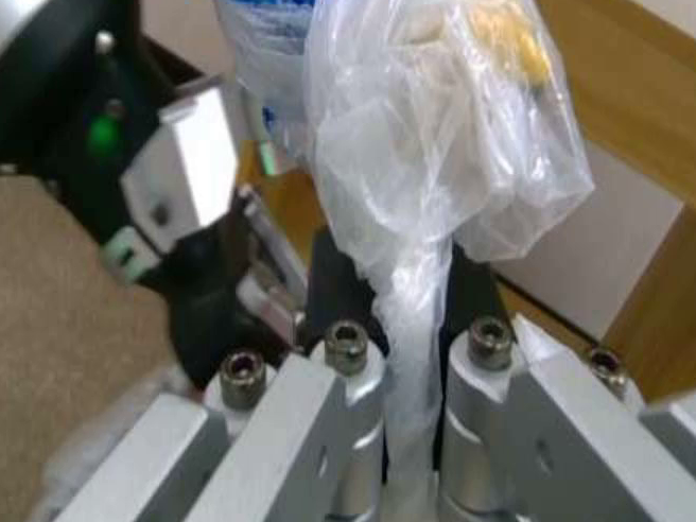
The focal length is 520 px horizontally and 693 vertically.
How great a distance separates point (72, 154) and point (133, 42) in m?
0.029

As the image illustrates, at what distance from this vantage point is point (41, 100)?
12.0cm

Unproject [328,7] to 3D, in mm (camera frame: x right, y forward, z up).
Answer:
(-4, 104, 39)

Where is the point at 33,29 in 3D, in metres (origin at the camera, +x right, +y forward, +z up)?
(-0.074, 0.116, 0.041)

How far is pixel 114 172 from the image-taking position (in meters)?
0.131

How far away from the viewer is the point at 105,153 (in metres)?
0.131

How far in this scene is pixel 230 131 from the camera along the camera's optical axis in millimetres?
140

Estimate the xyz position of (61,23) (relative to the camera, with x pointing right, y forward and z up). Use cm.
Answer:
(-6.9, 11.9, 4.3)

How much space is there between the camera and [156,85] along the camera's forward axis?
143mm

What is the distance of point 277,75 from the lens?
4.76 inches

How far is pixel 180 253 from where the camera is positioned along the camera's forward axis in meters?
0.134

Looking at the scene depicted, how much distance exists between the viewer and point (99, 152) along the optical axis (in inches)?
5.14

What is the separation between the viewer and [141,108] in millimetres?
132
